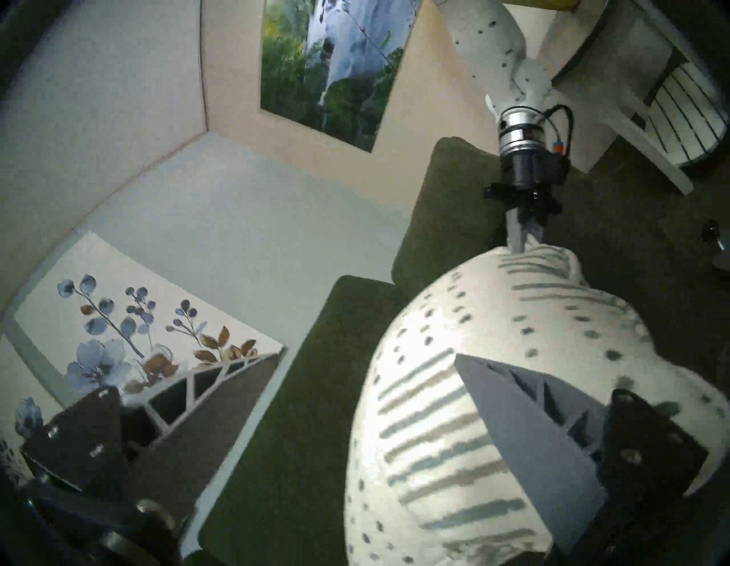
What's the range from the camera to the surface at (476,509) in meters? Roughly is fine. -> 0.17 m
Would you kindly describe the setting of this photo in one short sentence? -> It is an indoor room with dark green cushioned seating and a picture on the wall.
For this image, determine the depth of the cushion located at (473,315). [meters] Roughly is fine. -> 0.27 m
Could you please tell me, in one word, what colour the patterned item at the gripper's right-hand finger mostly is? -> White
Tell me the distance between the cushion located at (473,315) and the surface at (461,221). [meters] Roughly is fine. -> 0.44 m
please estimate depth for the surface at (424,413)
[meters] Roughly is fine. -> 0.24 m
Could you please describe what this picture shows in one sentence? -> Seen from a robot's wrist, two gripper fingers are open near a white item with dark stripes and spots, while another robot arm reaches in from above, with dark green cushions, floral-patterned panels and a waterfall picture nearby.
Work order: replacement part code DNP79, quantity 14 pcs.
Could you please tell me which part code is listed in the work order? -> The part code listed is DNP79.
